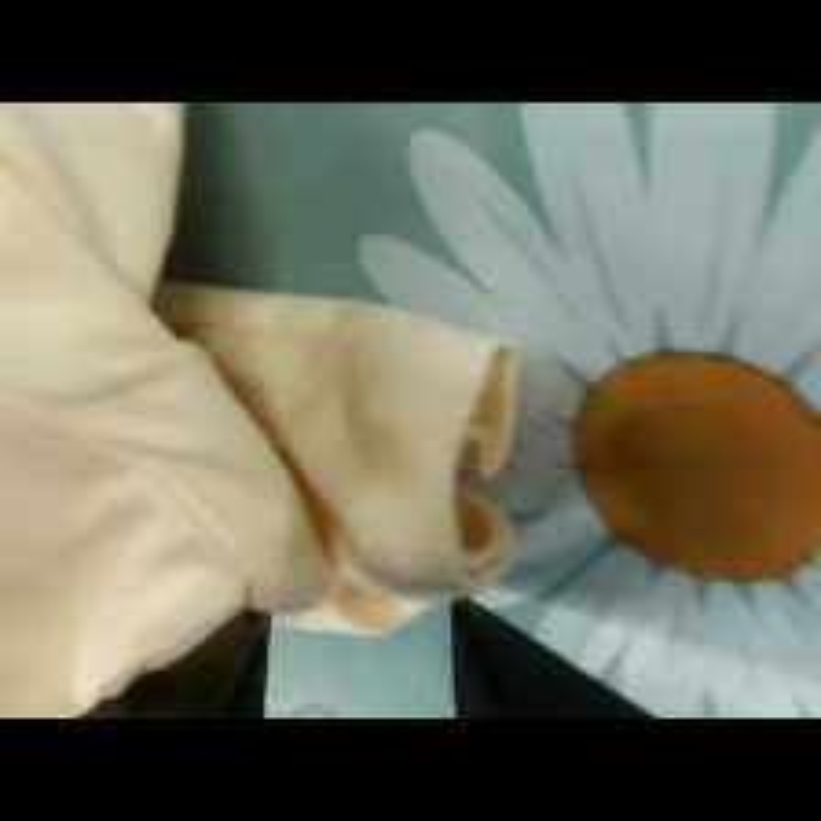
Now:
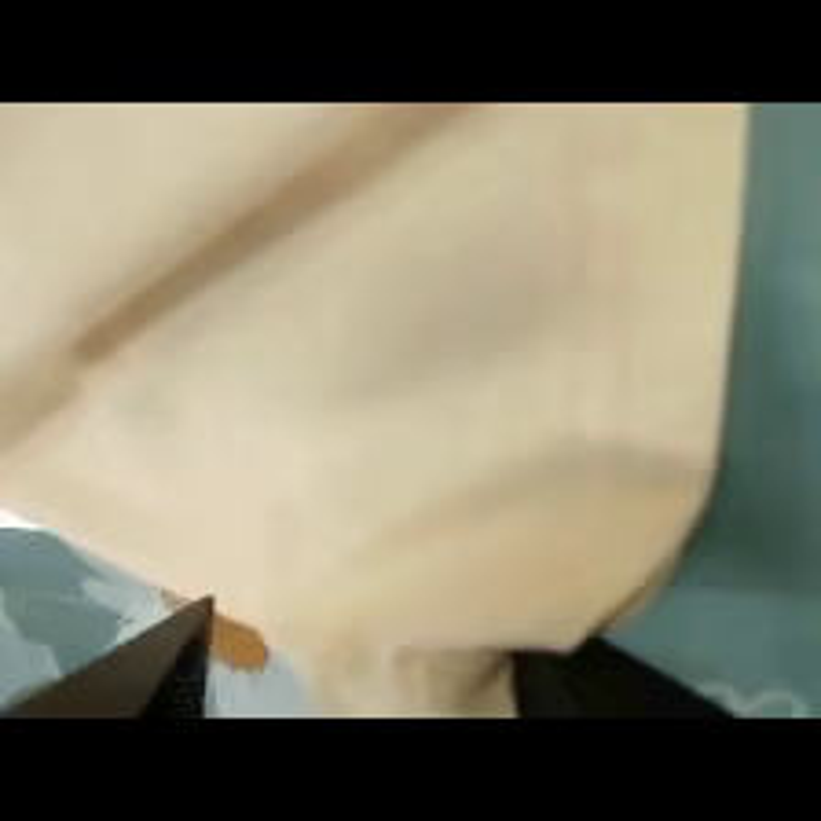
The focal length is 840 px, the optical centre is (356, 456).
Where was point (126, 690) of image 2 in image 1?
on the gripper
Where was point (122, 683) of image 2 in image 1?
on the gripper
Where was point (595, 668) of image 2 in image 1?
on the gripper
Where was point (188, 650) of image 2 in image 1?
on the gripper
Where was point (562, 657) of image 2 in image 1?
on the gripper
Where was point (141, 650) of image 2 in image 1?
on the gripper
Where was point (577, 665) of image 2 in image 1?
on the gripper
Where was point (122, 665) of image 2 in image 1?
on the gripper
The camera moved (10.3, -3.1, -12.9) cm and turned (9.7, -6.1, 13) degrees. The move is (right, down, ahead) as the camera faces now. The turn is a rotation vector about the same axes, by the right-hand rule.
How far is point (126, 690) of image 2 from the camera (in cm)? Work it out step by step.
Same point in image 1: it moves with the camera, so can't triangulate
Depth by eye ≈ 14.1 cm
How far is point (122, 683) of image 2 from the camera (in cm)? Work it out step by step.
Same point in image 1: it moves with the camera, so can't triangulate
Depth by eye ≈ 14.3 cm
